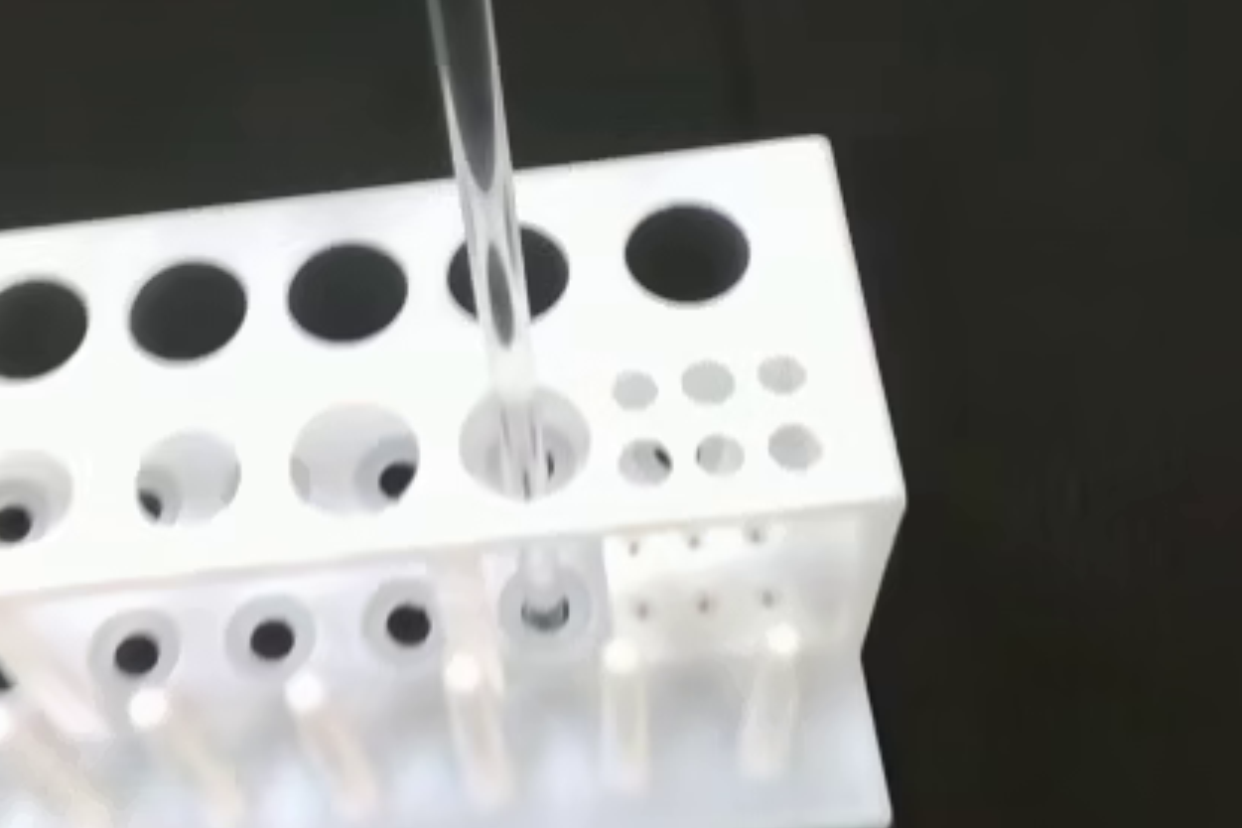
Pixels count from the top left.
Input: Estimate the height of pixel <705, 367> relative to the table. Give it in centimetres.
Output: ~8.6 cm.
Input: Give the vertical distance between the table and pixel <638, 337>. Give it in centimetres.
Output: ~8.6 cm.
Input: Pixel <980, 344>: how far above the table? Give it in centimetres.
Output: ~0.0 cm.
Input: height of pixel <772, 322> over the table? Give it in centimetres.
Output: ~8.7 cm.
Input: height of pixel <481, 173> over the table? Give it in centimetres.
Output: ~15.4 cm.
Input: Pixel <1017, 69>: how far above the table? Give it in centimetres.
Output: ~0.0 cm.
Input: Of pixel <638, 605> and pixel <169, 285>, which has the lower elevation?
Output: Pixel <638, 605>.
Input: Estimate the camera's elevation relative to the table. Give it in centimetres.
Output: ~36.0 cm.
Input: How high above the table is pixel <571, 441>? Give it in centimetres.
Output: ~8.2 cm.
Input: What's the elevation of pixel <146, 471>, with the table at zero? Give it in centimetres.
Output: ~7.9 cm.
